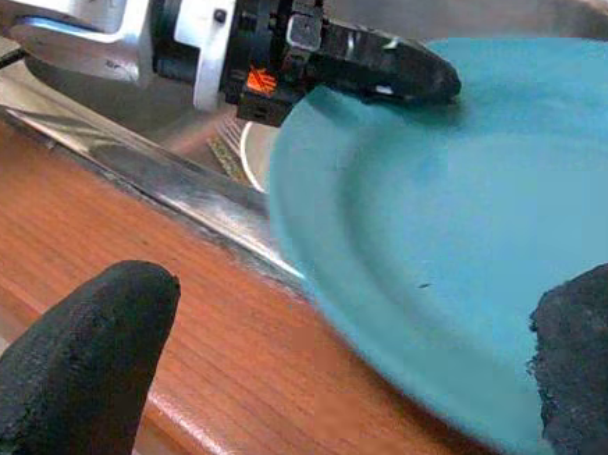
estimated depth of the plate at (537,223) = 8 in
true distance point (195,221) to the plate at (537,223) = 5 in
point (177,365) vs point (114,379) depth delta = 4 in
camera range to point (50,319) = 3 in
distance camera to point (459,422) = 5 in
depth reading for point (383,75) = 9 in
true distance point (459,422) to point (50,319) = 3 in
viewer distance to point (195,221) = 8 in
